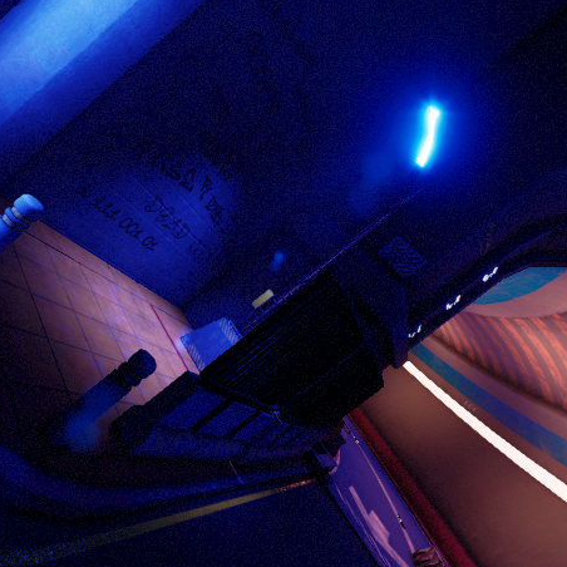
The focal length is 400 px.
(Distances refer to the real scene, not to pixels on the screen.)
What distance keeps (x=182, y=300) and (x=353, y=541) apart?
7.29 m

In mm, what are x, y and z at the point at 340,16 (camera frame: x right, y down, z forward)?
(880, -4369, 6886)

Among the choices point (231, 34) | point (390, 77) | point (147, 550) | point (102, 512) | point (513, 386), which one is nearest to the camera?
point (102, 512)

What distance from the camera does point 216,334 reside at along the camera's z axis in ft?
26.8

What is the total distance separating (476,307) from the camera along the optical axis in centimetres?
2441

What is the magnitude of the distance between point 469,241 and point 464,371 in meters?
30.8

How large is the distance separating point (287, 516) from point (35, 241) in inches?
249

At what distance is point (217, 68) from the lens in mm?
6131

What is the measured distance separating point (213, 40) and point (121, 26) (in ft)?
5.07

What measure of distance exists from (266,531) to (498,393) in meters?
31.9

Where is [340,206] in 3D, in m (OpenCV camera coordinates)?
(1.36, -1.93, 10.45)

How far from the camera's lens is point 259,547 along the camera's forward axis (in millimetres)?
5450

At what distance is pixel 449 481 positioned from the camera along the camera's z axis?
31.6m

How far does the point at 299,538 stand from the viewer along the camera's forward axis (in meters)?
6.98

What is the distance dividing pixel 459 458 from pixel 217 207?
3253cm

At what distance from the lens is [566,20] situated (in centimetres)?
1067

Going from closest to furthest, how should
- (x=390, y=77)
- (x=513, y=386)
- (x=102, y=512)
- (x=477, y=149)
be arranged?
(x=102, y=512), (x=390, y=77), (x=477, y=149), (x=513, y=386)

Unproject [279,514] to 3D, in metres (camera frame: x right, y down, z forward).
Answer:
(-0.11, 4.04, 6.91)

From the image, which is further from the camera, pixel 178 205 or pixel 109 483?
pixel 178 205

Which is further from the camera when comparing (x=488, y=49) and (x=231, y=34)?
(x=488, y=49)

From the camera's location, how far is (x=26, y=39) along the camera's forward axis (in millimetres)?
4389

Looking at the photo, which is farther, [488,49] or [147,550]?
[488,49]

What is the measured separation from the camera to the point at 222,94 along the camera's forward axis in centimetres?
650
